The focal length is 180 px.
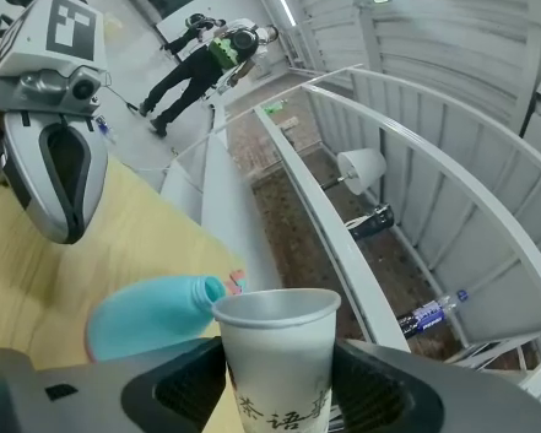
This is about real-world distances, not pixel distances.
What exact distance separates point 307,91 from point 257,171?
82.3cm

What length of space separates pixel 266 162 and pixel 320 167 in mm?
645

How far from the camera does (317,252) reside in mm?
1154

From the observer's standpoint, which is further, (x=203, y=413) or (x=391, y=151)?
(x=391, y=151)

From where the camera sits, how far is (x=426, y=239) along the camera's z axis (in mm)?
715

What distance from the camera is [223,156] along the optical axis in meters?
1.446

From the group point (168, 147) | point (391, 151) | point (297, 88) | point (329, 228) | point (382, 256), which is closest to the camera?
point (329, 228)

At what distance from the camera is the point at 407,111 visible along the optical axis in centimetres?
92.9

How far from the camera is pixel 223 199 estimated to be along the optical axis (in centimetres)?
99.0

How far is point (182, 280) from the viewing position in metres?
0.116

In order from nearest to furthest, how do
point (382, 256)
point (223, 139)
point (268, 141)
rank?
point (382, 256)
point (268, 141)
point (223, 139)

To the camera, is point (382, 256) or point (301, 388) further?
point (382, 256)

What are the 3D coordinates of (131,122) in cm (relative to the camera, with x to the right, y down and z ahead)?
(-135.2, -97.1, 155.2)

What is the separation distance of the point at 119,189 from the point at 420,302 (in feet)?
3.887

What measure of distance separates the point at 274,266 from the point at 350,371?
43.57 inches

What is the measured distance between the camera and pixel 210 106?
14.491ft

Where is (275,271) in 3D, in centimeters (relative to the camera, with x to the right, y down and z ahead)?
(2.8, 33.7, 110.1)

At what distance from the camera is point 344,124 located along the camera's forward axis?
3.484ft

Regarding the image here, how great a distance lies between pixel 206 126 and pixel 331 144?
3.127 m

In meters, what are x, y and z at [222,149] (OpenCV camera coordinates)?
(-0.398, -0.568, 1.530)

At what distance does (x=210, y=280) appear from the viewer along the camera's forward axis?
0.390ft

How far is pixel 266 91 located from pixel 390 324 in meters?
5.133

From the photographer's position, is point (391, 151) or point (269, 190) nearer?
point (391, 151)
